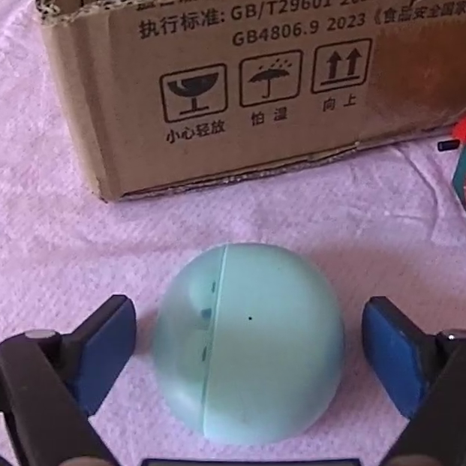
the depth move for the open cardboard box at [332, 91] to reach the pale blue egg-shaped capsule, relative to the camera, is closer
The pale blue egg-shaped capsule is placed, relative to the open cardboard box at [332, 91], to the left in this shot.
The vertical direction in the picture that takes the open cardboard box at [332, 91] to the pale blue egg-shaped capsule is down.
